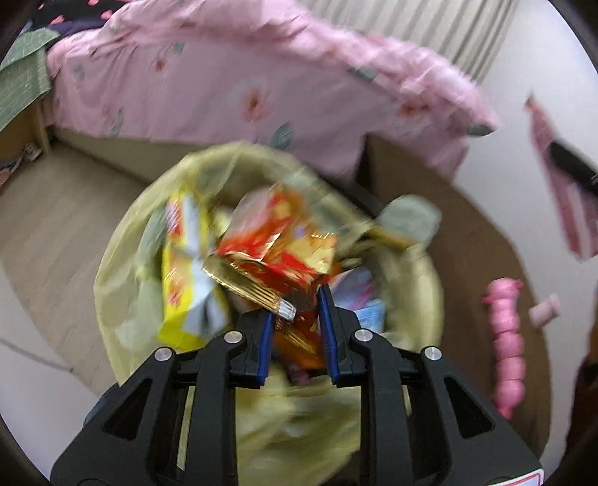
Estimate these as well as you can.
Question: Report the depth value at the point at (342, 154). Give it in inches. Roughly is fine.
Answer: 18 in

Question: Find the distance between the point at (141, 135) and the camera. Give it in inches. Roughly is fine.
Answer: 22 in

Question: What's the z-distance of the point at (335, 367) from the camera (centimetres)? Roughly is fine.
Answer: 7 cm

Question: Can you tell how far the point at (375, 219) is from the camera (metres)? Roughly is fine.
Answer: 0.23 m

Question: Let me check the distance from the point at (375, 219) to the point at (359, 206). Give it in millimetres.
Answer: 23 mm

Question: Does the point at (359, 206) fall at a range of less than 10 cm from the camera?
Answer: no

